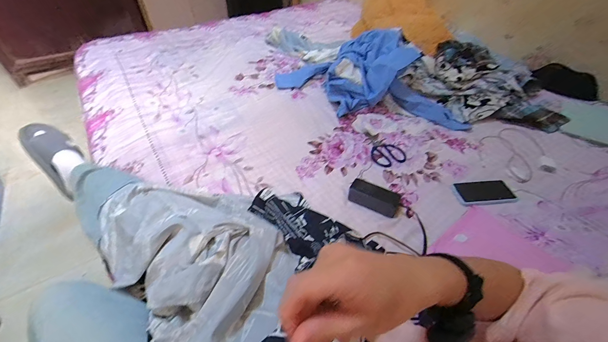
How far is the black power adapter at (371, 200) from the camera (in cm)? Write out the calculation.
Edge pixels: (349, 187), (400, 207)
Actual size parallel to the image plane ≈ 14.9 cm
Size in the image = √((400 - 349)² + (207 - 187)²) = 55 px
Focal length ≈ 280 px
Depth = focal length × actual size / size in the image = 280 × 14.9 / 55 = 75.9 cm
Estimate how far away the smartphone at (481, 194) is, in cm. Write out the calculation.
Edge pixels: (455, 195), (512, 191)
Actual size parallel to the image plane ≈ 16.2 cm
Size in the image = √((512 - 455)² + (195 - 191)²) = 57 px
Depth = focal length × actual size / size in the image = 280 × 16.2 / 57 = 79.6 cm
